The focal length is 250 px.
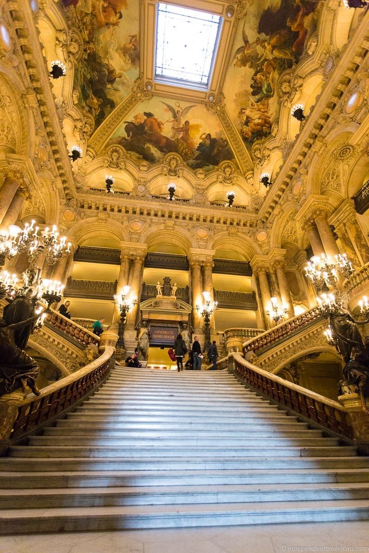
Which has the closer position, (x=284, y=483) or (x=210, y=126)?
(x=284, y=483)

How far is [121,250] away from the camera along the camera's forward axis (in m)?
14.8

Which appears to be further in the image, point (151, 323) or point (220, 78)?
point (220, 78)

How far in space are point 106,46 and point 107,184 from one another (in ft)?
23.8

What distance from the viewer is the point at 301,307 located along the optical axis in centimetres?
1532

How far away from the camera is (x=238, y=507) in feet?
7.75

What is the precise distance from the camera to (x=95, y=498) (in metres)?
2.35

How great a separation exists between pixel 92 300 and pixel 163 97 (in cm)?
1364

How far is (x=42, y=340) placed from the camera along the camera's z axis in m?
8.05

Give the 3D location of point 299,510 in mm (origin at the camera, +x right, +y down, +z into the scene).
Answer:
(1057, 2154, 2312)

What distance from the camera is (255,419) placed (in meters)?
4.62

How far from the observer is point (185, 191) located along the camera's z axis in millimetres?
17453

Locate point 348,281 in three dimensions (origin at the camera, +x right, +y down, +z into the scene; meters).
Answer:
(5.96, 0.19, 9.17)

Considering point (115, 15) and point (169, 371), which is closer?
point (169, 371)

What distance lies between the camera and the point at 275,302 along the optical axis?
13398mm

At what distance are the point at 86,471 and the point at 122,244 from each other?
12.7 metres

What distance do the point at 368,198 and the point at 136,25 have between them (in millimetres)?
15079

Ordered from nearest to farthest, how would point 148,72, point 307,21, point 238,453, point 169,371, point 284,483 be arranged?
point 284,483, point 238,453, point 169,371, point 307,21, point 148,72

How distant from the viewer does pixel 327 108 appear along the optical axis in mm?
10242

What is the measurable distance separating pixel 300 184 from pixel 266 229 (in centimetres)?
388

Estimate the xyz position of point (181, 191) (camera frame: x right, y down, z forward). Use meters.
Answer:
(-0.18, -5.89, 17.52)

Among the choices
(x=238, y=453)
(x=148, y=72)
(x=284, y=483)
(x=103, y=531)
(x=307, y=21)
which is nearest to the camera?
(x=103, y=531)

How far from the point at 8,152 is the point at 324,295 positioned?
12.0m
